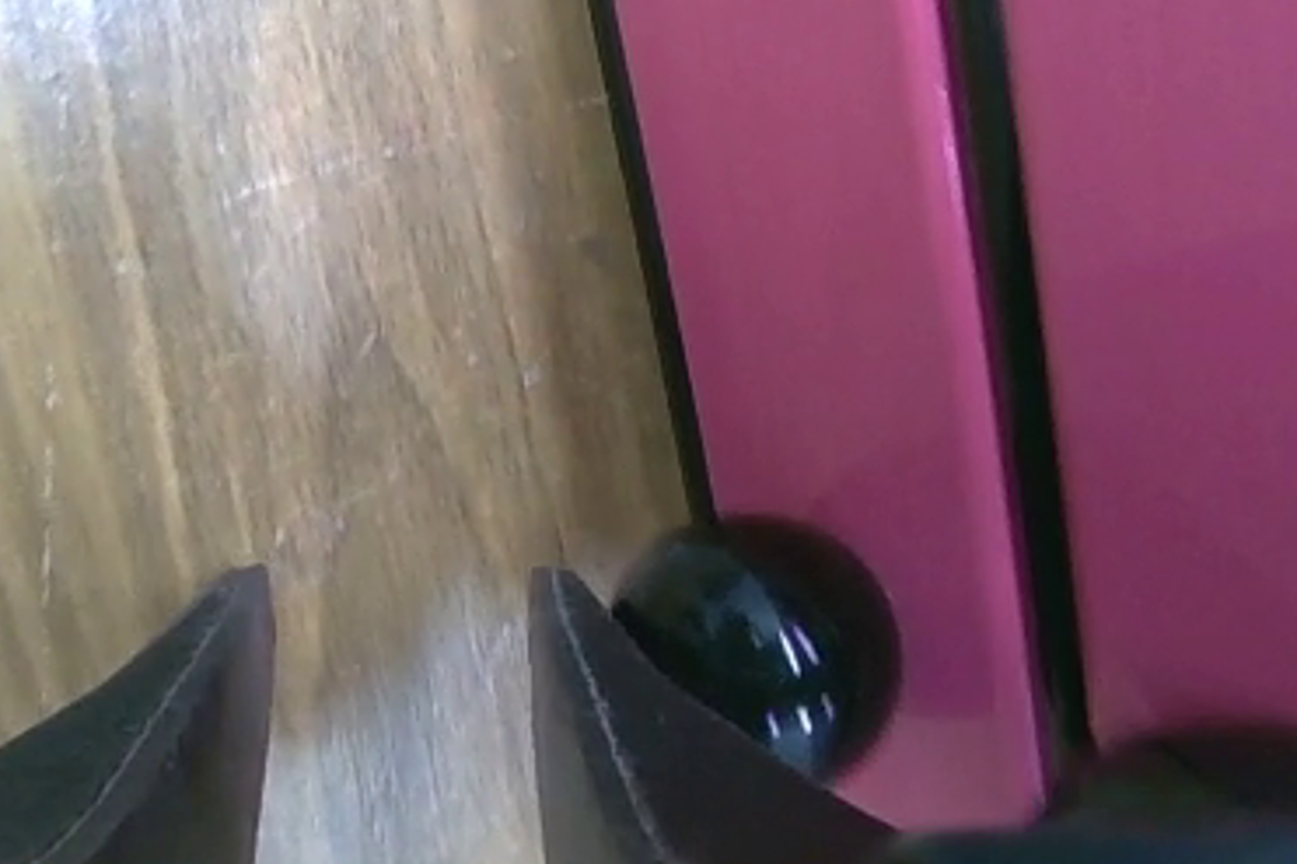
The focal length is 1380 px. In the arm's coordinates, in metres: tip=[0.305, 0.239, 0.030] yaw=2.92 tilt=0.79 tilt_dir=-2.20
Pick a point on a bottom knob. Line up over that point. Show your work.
Bottom knob: pixel (742, 624)
Spot straight below the gripper: (352, 566)
Gap right in the picture ≈ 0.026 m
Gap up in the picture ≈ 0.002 m
Picture right, in the arm's axes = (cos(yaw), sin(yaw)) = (cos(2.92), sin(2.92)) = (-0.976, 0.220)
Picture up, in the arm's axes = (-sin(yaw), cos(yaw)) = (-0.220, -0.976)
Move = gap right * picture right + gap up * picture up = 0.026 * (-0.976, 0.220) + 0.002 * (-0.220, -0.976) = (-0.026, 0.004) m
Goal = tip + move = (0.305, 0.239) + (-0.026, 0.004) = (0.279, 0.243) m
Distance to move = sqrt((-0.026)^2 + 0.004^2) = 0.026 m
Lined up already (within 0.02 m)? 0.026 >= 0.02, so no
